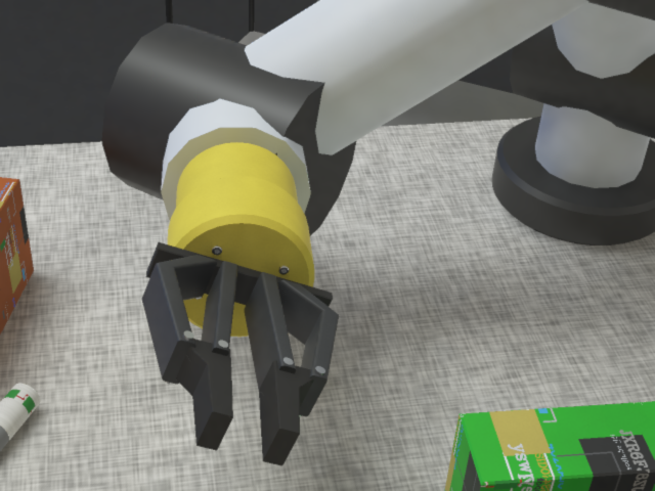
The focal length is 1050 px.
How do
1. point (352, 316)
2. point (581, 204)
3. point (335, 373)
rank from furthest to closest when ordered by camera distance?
point (581, 204) → point (352, 316) → point (335, 373)

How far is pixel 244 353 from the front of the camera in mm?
678

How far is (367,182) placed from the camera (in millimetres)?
837

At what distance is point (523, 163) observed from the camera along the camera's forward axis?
807 millimetres

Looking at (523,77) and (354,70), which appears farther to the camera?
(523,77)

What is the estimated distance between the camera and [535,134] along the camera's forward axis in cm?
84.0

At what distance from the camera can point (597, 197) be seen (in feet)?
2.544

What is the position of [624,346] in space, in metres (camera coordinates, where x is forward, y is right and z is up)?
(0.702, 0.198, -0.067)

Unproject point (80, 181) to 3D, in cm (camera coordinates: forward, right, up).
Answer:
(81.7, -19.2, 5.0)

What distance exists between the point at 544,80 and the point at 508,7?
0.174 meters

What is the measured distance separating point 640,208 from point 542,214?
0.070m

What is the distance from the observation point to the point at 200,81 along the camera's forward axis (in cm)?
59.4

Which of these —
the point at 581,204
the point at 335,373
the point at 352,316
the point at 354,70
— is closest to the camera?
the point at 354,70

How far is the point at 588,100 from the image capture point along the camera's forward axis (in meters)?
0.736

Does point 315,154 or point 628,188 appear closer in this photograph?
point 315,154

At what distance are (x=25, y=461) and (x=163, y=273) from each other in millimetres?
200

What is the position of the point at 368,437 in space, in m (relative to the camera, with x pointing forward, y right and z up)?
(0.628, 0.025, -0.114)

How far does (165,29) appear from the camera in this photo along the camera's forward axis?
628 millimetres

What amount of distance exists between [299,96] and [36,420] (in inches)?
9.76

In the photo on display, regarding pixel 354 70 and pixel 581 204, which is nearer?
pixel 354 70

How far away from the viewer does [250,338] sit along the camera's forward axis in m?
0.491

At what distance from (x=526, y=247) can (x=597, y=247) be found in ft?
0.176

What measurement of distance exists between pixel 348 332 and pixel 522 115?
1061mm
